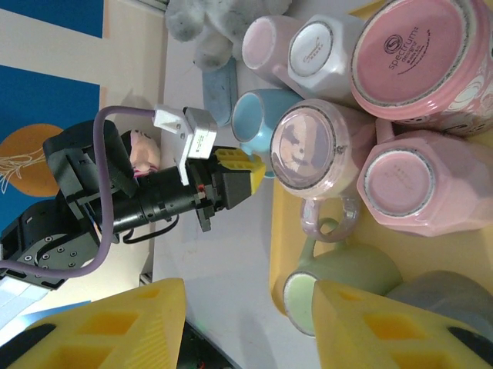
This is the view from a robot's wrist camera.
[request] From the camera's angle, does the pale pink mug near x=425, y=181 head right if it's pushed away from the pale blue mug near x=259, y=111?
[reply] Yes
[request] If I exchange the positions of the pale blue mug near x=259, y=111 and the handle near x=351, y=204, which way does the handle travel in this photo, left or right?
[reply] Left
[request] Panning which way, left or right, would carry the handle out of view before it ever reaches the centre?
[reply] Left
